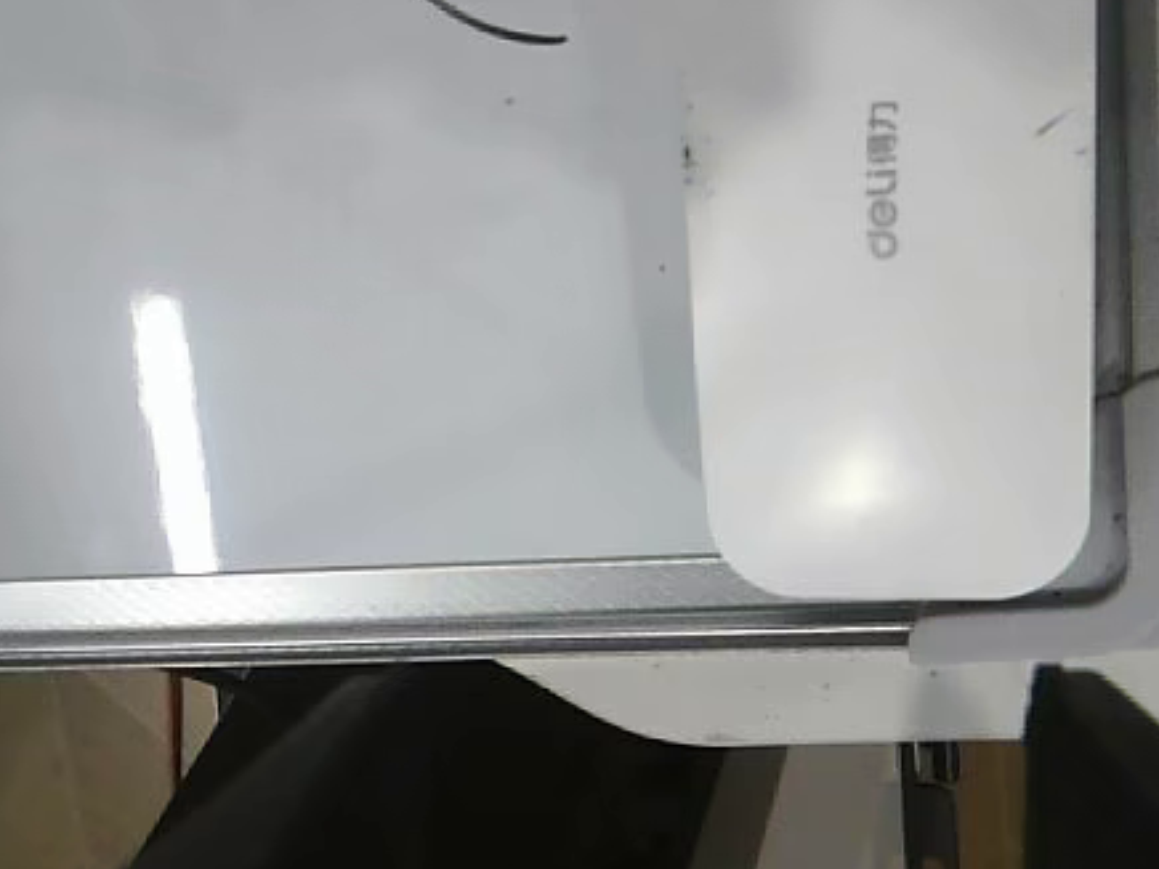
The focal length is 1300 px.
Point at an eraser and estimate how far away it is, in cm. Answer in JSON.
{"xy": [897, 296], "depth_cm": 19.9}
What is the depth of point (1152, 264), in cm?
22.2
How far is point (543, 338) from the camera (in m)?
0.243
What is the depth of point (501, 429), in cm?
24.7
